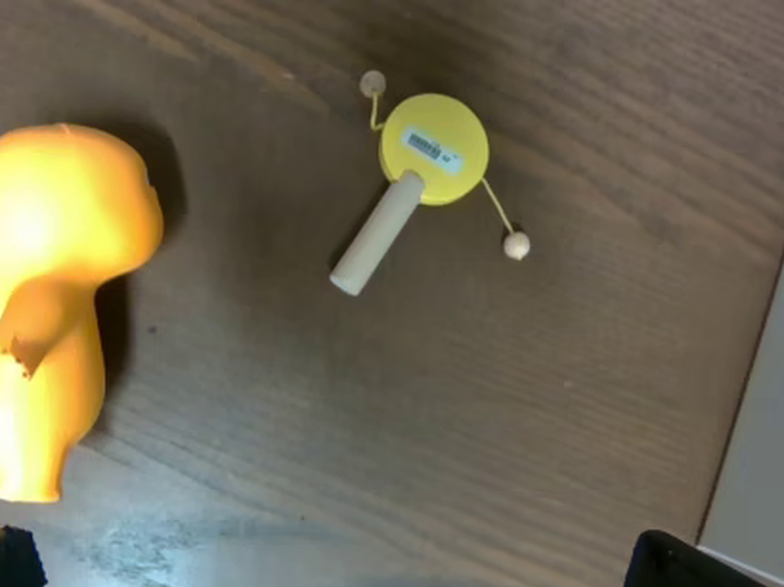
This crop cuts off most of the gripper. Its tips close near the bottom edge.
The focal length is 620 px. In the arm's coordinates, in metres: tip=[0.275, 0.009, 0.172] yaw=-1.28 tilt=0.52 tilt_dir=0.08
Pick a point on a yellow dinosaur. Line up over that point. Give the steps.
Yellow dinosaur: at (62, 222)
Where the gripper would land: (271, 442)
Error right in the picture ≈ -0.076 m
Error up in the picture ≈ 0.081 m
Picture right, in the arm's axes = (cos(yaw), sin(yaw)) = (cos(-1.28), sin(-1.28)) = (0.287, -0.958)
Picture up, in the arm's axes = (-sin(yaw), cos(yaw)) = (0.958, 0.287)
Move = error right * picture right + error up * picture up = -0.076 * (0.287, -0.958) + 0.081 * (0.958, 0.287) = (0.056, 0.096) m
New position = tip + move = (0.275, 0.009) + (0.056, 0.096) = (0.331, 0.105) m
Length of the move = sqrt(0.056^2 + 0.096^2) = 0.111 m
Already lined up (within 0.02 m)? 0.111 >= 0.02, so no
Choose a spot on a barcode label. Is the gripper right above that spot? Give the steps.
Barcode label: at (419, 142)
Where the gripper would land: (271, 442)
Error right in the picture ≈ 0.063 m
Error up in the picture ≈ 0.134 m
Picture right, in the arm's axes = (cos(yaw), sin(yaw)) = (cos(-1.28), sin(-1.28)) = (0.287, -0.958)
Picture up, in the arm's axes = (-sin(yaw), cos(yaw)) = (0.958, 0.287)
Move = error right * picture right + error up * picture up = 0.063 * (0.287, -0.958) + 0.134 * (0.958, 0.287) = (0.146, -0.022) m
New position = tip + move = (0.275, 0.009) + (0.146, -0.022) = (0.421, -0.013) m
Length of the move = sqrt(0.146^2 + (-0.022)^2) = 0.148 m
Lined up (within 0.02 m)? 0.148 >= 0.02, so no
